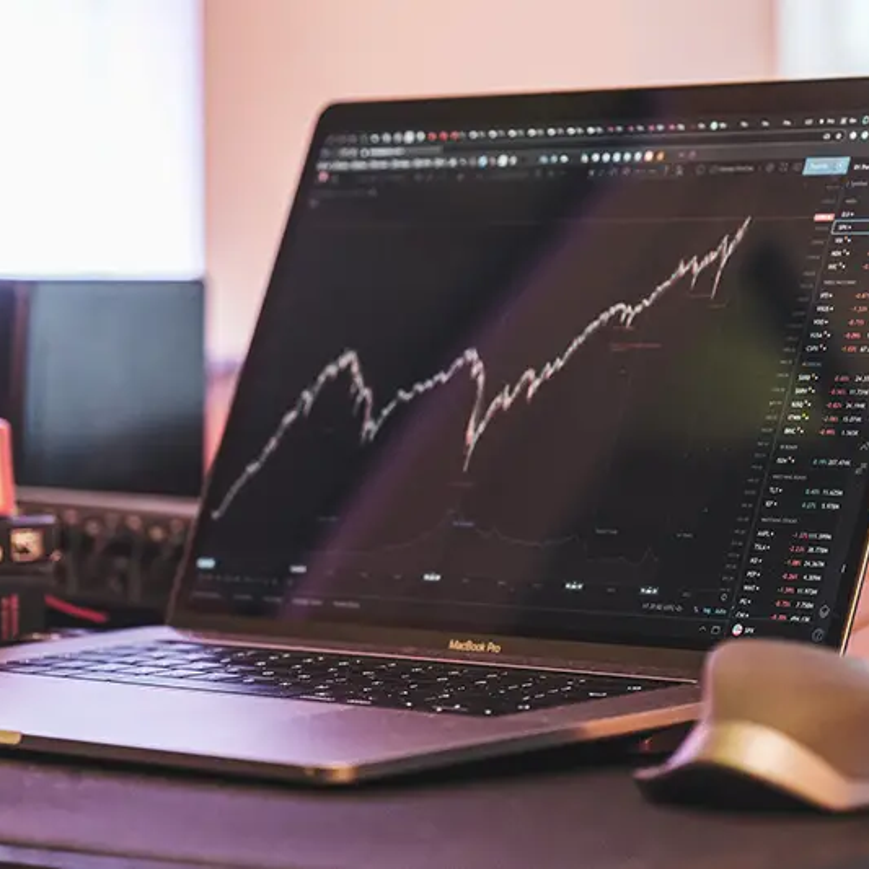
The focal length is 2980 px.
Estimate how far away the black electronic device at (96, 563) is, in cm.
159.5
